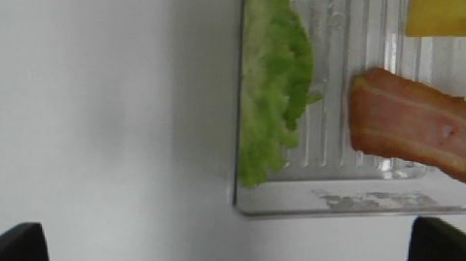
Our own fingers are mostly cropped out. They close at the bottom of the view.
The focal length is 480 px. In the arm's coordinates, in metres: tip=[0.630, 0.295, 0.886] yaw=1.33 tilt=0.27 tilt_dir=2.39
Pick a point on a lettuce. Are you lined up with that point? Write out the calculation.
Lettuce: pixel (278, 56)
Spot straight below the gripper: (186, 150)
Offset right in the image ~ 0.033 m
Offset up in the image ~ 0.051 m
Image right, in the arm's axes = (cos(yaw), sin(yaw)) = (cos(1.33), sin(1.33)) = (0.238, 0.971)
Image up, in the arm's axes = (-sin(yaw), cos(yaw)) = (-0.971, 0.238)
Move = offset right * image right + offset up * image up = 0.033 * (0.238, 0.971) + 0.051 * (-0.971, 0.238) = (-0.042, 0.044) m
New position = tip + move = (0.630, 0.295) + (-0.042, 0.044) = (0.588, 0.339) m
Length of the move = sqrt((-0.042)**2 + 0.044**2) = 0.061 m
Lined up (within 0.02 m)? 0.061 >= 0.02, so no
